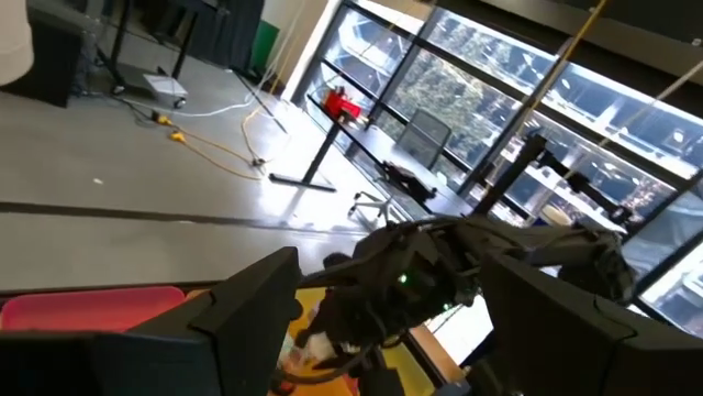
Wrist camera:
Q: Which one's nearer, point (x=588, y=25) or point (x=240, y=19)?
A) point (x=240, y=19) B) point (x=588, y=25)
A: B)
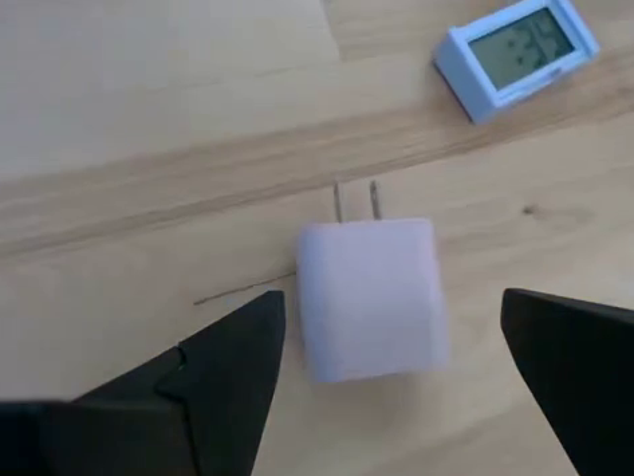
Q: Which one's nearer, point (x=106, y=173) or point (x=157, y=377)?
A) point (x=106, y=173) B) point (x=157, y=377)
A: B)
